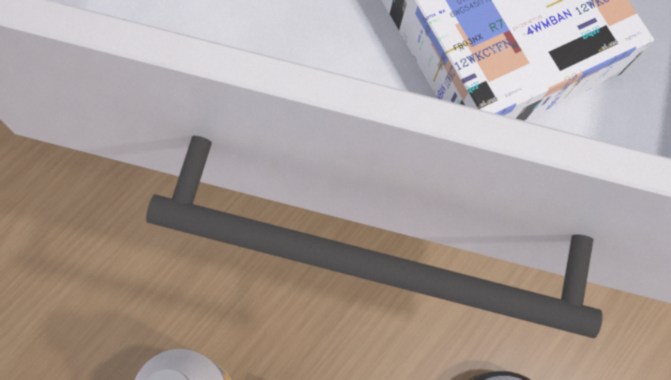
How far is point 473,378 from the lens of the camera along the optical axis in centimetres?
61.7

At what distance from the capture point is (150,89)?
0.831 ft

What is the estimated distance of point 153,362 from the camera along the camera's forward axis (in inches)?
20.22

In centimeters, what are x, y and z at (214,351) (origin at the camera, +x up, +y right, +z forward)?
(-13.1, -9.8, 63.1)

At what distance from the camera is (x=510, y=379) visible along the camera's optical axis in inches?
23.73

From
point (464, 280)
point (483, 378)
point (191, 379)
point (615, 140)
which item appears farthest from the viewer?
point (483, 378)

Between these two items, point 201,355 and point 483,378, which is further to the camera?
point 483,378

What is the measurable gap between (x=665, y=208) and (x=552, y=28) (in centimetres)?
12.5

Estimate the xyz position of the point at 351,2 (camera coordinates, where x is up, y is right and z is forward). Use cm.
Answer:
(9.1, 0.8, 38.0)

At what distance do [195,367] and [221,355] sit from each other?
0.409 feet

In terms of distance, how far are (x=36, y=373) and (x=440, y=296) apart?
451 millimetres

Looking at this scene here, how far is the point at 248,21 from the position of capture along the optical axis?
37.4 centimetres

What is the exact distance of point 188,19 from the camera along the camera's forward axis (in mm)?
373

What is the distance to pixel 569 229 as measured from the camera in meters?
0.284

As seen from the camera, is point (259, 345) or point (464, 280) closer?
point (464, 280)

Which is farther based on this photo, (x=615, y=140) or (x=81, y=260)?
(x=81, y=260)

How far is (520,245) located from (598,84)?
0.102 meters

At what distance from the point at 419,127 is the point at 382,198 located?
78 millimetres

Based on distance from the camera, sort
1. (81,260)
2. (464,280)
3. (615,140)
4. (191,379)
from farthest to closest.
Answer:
1. (81,260)
2. (191,379)
3. (615,140)
4. (464,280)

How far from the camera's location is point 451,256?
2.174ft

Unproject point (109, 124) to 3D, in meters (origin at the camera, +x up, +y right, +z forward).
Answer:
(0.025, -0.088, 0.303)

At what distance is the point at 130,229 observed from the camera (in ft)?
2.147

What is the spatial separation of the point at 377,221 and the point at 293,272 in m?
0.321
